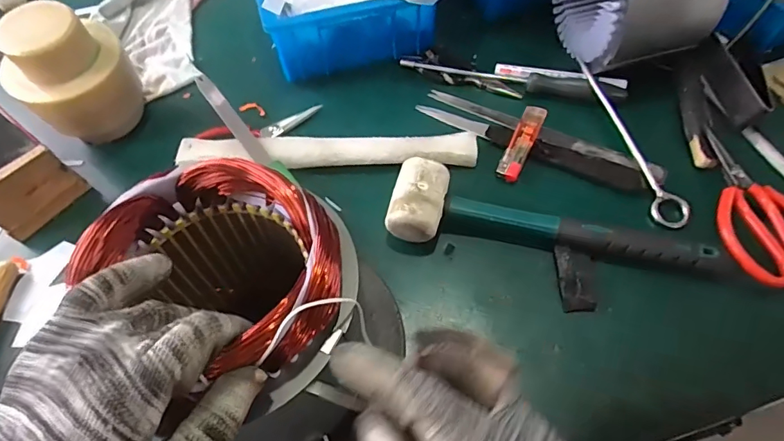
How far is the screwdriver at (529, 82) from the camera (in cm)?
52.0
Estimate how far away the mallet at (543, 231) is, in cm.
40.9
